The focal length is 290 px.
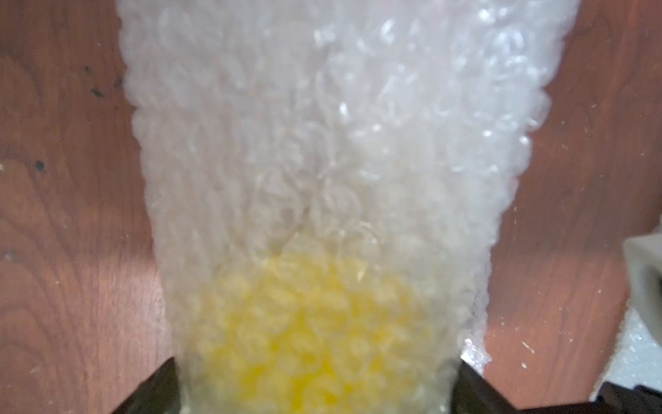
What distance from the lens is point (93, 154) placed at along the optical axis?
106 millimetres

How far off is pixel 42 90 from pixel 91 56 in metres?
0.020

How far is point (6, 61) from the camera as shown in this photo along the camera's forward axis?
0.300 feet

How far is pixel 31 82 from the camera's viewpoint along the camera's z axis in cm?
9.5

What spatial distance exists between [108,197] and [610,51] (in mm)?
272

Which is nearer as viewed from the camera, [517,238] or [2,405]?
[2,405]

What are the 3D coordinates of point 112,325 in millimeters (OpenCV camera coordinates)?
(-97, 49, 125)

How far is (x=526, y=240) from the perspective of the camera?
0.634 ft

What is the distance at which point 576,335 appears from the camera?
0.236 metres

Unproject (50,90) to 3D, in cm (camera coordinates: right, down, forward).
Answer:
(-10.1, -3.9, 9.7)

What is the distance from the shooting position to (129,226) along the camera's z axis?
11.7 cm

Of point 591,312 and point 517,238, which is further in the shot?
point 591,312

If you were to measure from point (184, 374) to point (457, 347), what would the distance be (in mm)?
182

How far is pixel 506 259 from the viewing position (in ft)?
0.629

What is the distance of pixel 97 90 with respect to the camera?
10.2 centimetres

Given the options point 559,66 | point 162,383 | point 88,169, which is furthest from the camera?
point 559,66

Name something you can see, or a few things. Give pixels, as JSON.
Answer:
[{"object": "wrapped bowl", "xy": [310, 335]}]

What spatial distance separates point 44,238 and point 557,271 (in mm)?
289
